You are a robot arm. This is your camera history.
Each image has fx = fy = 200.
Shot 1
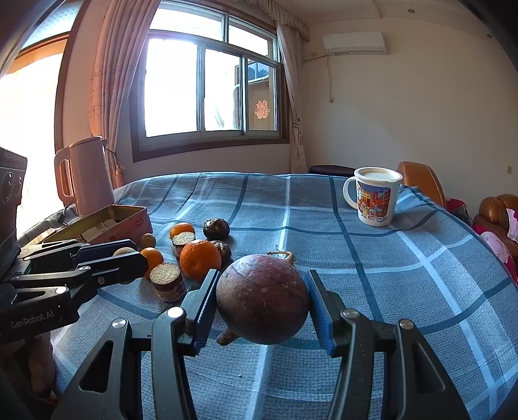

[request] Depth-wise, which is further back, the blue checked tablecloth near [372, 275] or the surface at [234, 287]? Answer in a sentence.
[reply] Comparing how far the blue checked tablecloth near [372, 275] and the surface at [234, 287] are from the camera, the farther is the blue checked tablecloth near [372, 275].
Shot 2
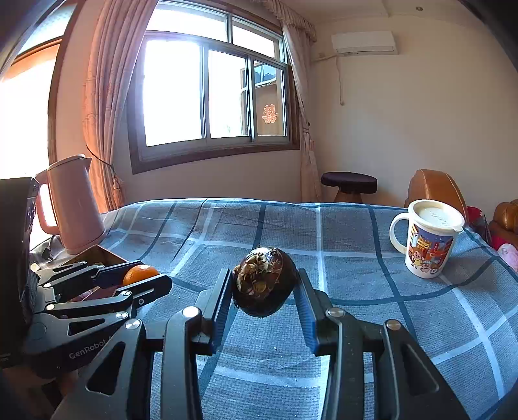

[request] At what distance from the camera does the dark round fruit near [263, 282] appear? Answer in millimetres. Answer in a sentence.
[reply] Looking through the camera, the dark round fruit near [263, 282] is about 101 mm away.
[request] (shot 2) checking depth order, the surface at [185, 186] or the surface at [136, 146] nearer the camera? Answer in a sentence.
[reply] Between the surface at [185, 186] and the surface at [136, 146], the one that comes first in depth is the surface at [136, 146].
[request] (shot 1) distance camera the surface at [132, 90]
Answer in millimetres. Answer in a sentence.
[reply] The surface at [132, 90] lies at roughly 881 mm from the camera.
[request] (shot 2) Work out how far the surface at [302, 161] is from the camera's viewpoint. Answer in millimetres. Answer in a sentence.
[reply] The camera sees the surface at [302, 161] at a depth of 2273 mm.
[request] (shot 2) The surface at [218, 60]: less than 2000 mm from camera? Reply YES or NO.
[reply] YES
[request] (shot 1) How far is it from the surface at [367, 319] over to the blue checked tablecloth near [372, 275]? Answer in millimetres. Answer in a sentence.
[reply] Taking depth into account, the surface at [367, 319] and the blue checked tablecloth near [372, 275] are 173 mm apart.
